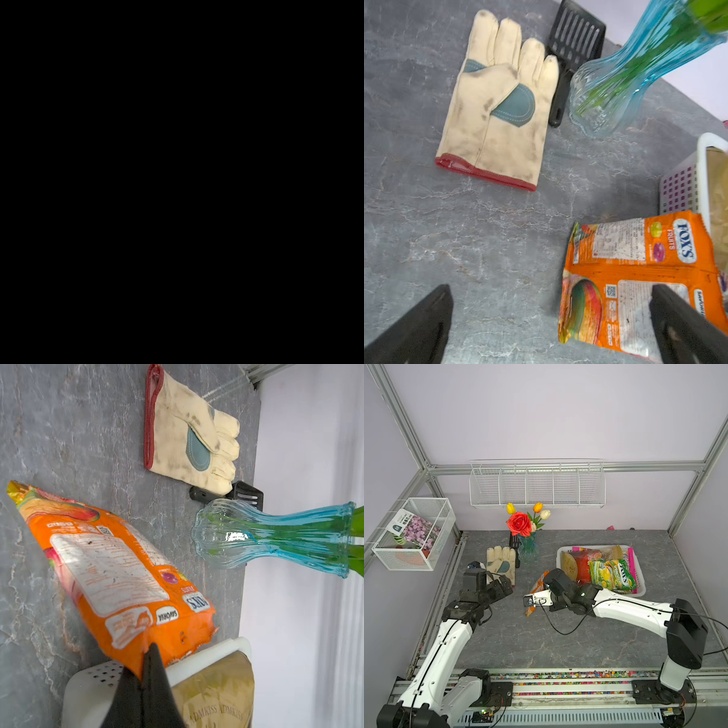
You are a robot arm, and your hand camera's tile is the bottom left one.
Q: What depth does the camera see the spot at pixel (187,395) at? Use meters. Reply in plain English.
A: About 0.311 m from the camera.
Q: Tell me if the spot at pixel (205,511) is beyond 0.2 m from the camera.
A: Yes.
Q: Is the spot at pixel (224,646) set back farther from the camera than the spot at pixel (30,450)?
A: Yes.
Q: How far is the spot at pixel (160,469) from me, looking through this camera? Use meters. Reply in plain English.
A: Depth: 0.278 m.
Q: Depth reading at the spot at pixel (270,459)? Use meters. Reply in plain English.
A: It's 0.554 m away.
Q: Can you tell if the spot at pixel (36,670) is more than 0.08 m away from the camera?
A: Yes.
